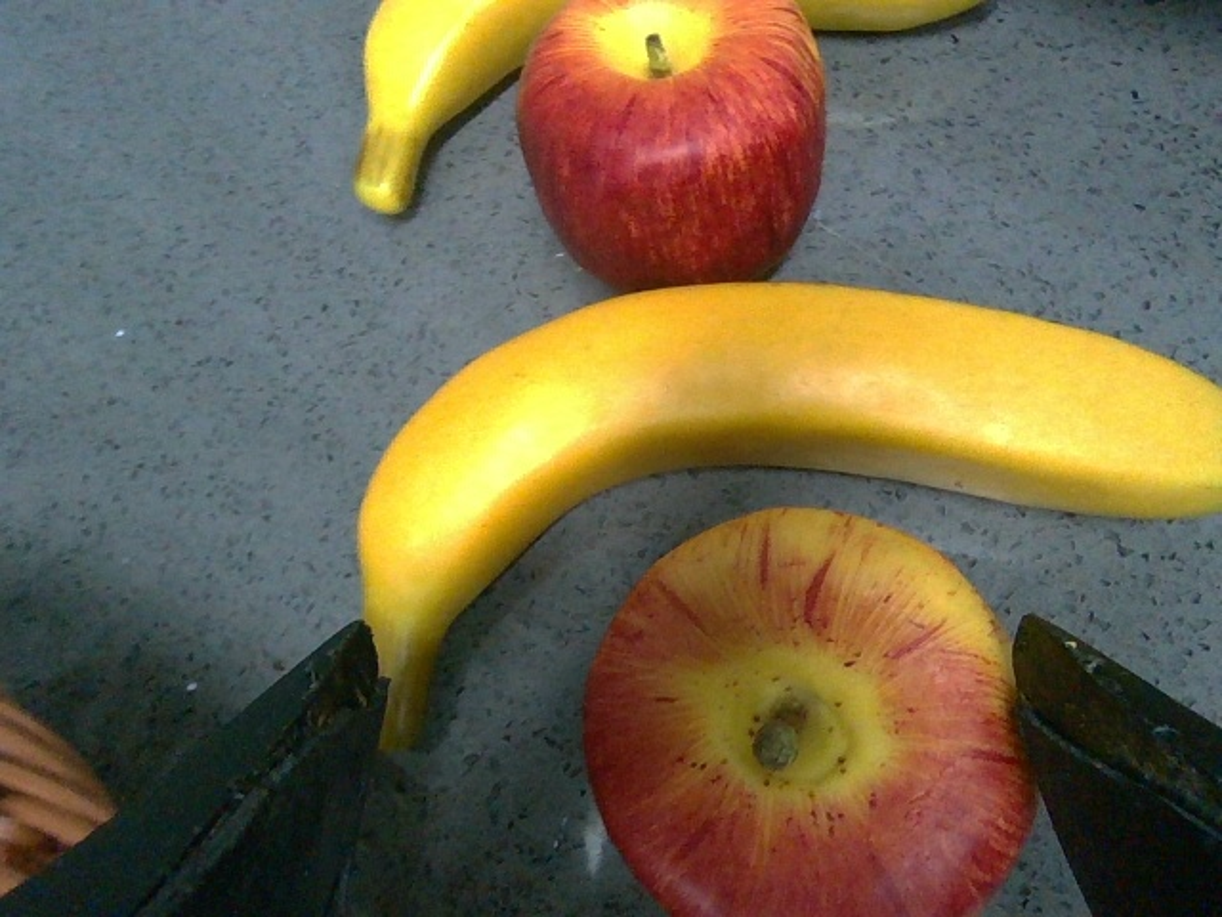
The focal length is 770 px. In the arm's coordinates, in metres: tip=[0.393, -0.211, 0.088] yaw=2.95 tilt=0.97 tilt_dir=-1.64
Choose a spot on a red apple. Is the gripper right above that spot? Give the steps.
Red apple: pixel (814, 715)
Going straight down, the gripper lands at: (682, 647)
Offset right in the image: about 0.018 m
Offset up in the image: about -0.010 m
Image right, in the arm's axes = (cos(yaw), sin(yaw)) = (cos(2.95), sin(2.95)) = (-0.982, 0.190)
Image up, in the arm's axes = (-sin(yaw), cos(yaw)) = (-0.190, -0.982)
Move = offset right * image right + offset up * image up = 0.018 * (-0.982, 0.190) + (-0.010) * (-0.190, -0.982) = (-0.016, 0.013) m
Goal = tip + move = (0.393, -0.211) + (-0.016, 0.013) = (0.377, -0.198) m
Distance to move = sqrt((-0.016)^2 + 0.013^2) = 0.021 m
Lined up (within 0.02 m)? 0.021 >= 0.02, so no
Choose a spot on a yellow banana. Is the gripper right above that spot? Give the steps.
Yellow banana: pixel (764, 411)
Going straight down, the gripper lands at: (682, 647)
Offset right in the image: about 0.016 m
Offset up in the image: about 0.050 m
Image right, in the arm's axes = (cos(yaw), sin(yaw)) = (cos(2.95), sin(2.95)) = (-0.982, 0.190)
Image up, in the arm's axes = (-sin(yaw), cos(yaw)) = (-0.190, -0.982)
Move = offset right * image right + offset up * image up = 0.016 * (-0.982, 0.190) + 0.050 * (-0.190, -0.982) = (-0.025, -0.046) m
Goal = tip + move = (0.393, -0.211) + (-0.025, -0.046) = (0.368, -0.257) m
Distance to move = sqrt((-0.025)^2 + (-0.046)^2) = 0.052 m
Lined up (within 0.02 m)? 0.052 >= 0.02, so no
